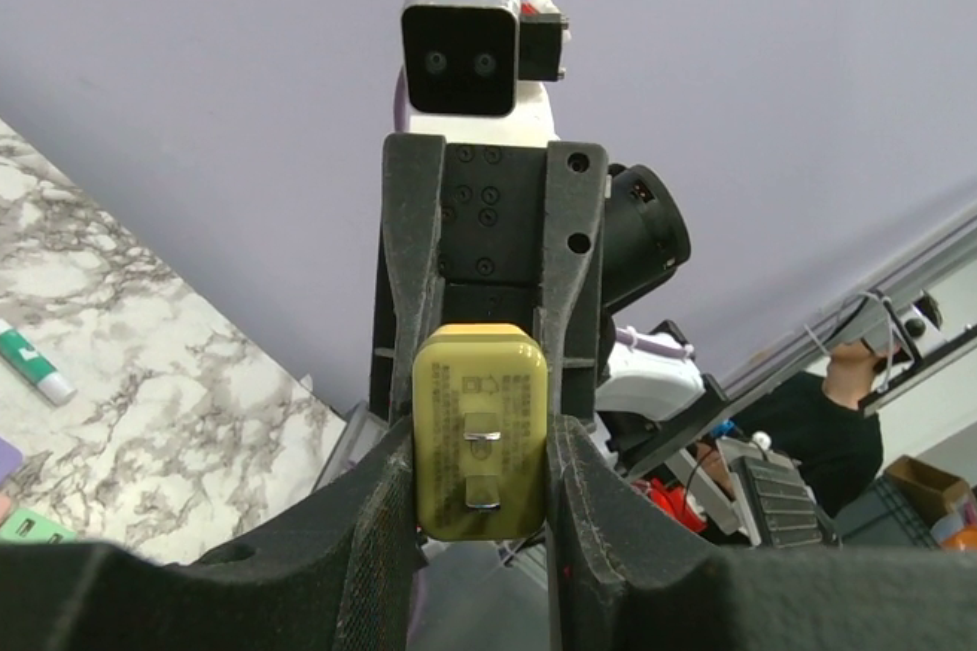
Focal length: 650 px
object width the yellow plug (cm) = 3
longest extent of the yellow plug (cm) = 4
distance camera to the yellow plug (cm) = 13
